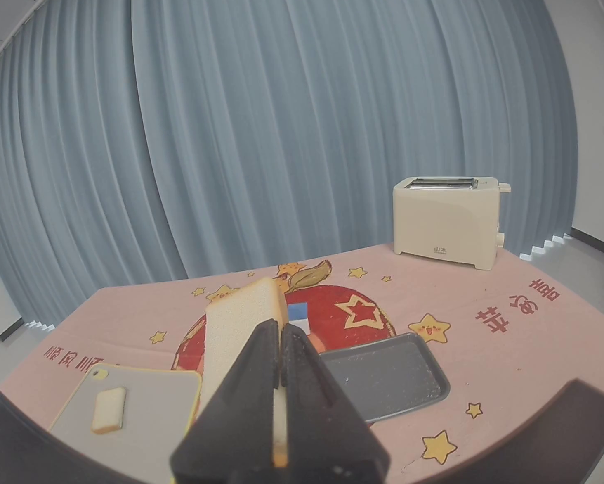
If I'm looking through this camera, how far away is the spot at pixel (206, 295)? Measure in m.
0.485 m
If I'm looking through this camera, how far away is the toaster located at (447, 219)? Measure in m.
0.385 m
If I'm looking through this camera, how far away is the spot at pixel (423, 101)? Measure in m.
0.851 m
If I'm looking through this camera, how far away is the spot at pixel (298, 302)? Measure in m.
0.417 m
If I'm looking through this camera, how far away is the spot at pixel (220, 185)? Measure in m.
0.965 m
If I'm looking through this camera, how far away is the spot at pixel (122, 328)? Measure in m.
0.385 m
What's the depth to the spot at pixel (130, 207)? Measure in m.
0.930 m
